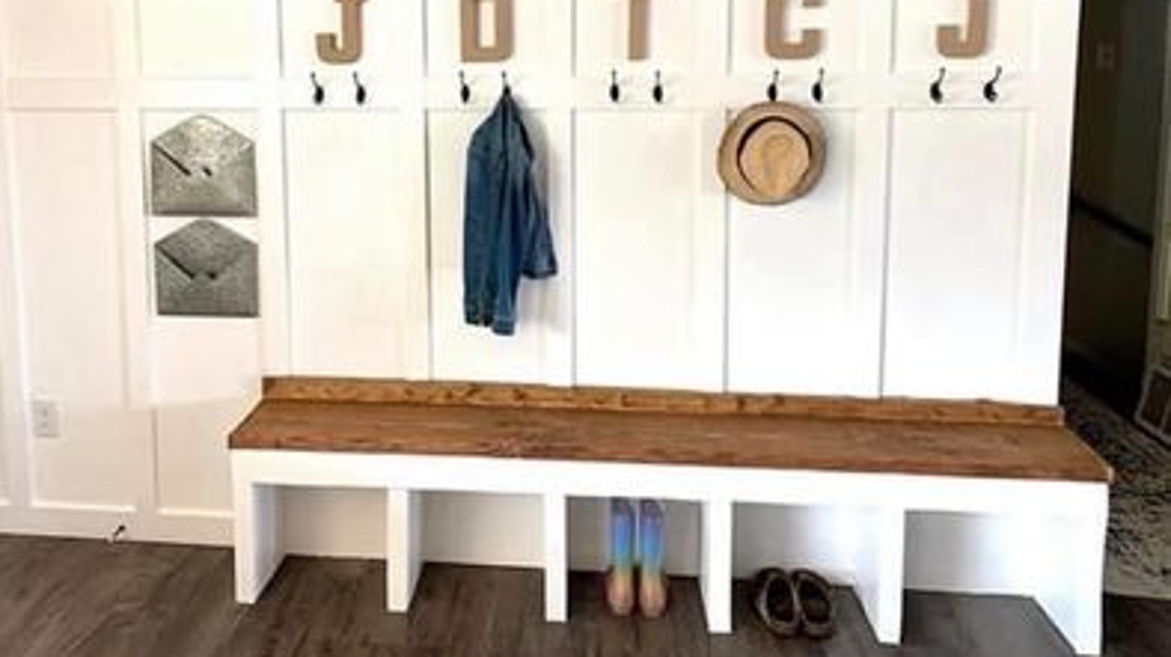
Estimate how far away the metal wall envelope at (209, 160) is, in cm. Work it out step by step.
Edge pixels: (149, 166), (256, 166)
Actual size across the view ≈ 29.9 cm
Size in the image = 256 - 149 = 107 px
Focal length ≈ 1070 px
Depth = focal length * actual size / size in the image = 1070 * 29.9 / 107 = 299.0 cm
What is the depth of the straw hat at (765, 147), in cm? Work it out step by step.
Edge pixels: (716, 155), (826, 155)
Actual size across the view ≈ 26.9 cm
Size in the image = 826 - 716 = 110 px
Depth = focal length * actual size / size in the image = 1070 * 26.9 / 110 = 261.7 cm
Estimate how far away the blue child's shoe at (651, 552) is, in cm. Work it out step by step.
Edge pixels: (653, 500), (652, 618)
Actual size across the view ≈ 30.0 cm
Size in the image = sqrt((653 - 652)^2 + (618 - 500)^2) = 118 px
Depth = focal length * actual size / size in the image = 1070 * 30.0 / 118 = 272.0 cm
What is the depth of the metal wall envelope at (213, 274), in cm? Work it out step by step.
Edge pixels: (153, 270), (258, 270)
Actual size across the view ≈ 29.6 cm
Size in the image = 258 - 153 = 105 px
Depth = focal length * actual size / size in the image = 1070 * 29.6 / 105 = 301.6 cm
